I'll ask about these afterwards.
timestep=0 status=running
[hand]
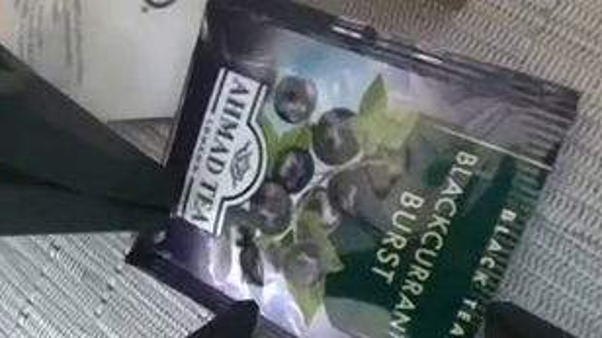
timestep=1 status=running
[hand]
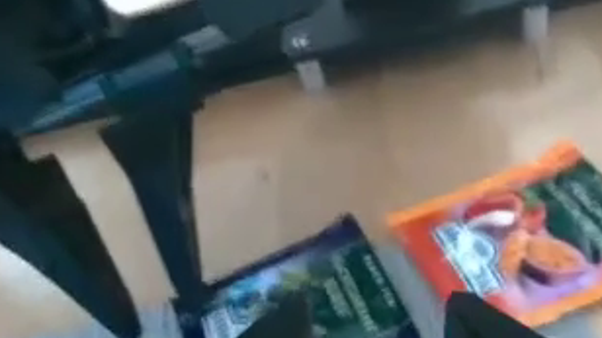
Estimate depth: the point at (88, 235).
around 8.5 inches
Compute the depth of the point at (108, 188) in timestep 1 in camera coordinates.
around 12.4 inches
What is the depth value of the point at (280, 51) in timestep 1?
around 13.1 inches
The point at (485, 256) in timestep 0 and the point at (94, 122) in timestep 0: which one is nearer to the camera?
the point at (485, 256) in timestep 0
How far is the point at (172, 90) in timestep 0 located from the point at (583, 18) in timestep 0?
around 3.3 inches
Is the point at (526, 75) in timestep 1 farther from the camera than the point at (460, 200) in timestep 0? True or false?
true
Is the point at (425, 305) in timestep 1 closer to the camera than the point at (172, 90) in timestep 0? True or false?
false
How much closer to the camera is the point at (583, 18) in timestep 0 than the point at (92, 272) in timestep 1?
3.8 inches
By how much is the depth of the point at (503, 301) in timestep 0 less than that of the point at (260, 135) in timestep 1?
8.1 inches
